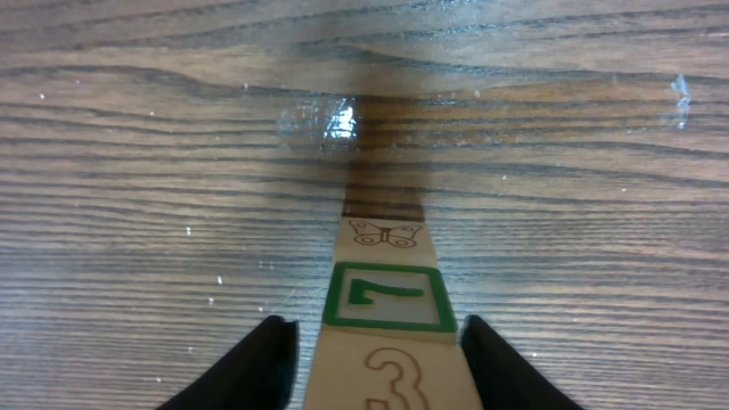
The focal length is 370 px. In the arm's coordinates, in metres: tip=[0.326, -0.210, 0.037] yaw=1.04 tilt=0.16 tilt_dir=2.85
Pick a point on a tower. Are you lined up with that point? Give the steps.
Tower: pixel (387, 298)
Where the gripper would land: (368, 259)
Error right in the image ≈ 0.006 m
Error up in the image ≈ 0.013 m (measured in the arm's xy plane; from this camera angle, the point appears below the landing spot)
Image right, in the arm's axes = (cos(yaw), sin(yaw)) = (cos(1.04), sin(1.04)) = (0.506, 0.862)
Image up, in the arm's axes = (-sin(yaw), cos(yaw)) = (-0.862, 0.506)
Move = error right × image right + error up × image up = 0.006 × (0.506, 0.862) + 0.013 × (-0.862, 0.506) = (-0.008, 0.012) m
Goal = tip + move = (0.326, -0.210) + (-0.008, 0.012) = (0.318, -0.198) m
Length of the move = √((-0.008)² + 0.012²) = 0.014 m
Lined up (within 0.02 m)? 0.014 < 0.02, so yes
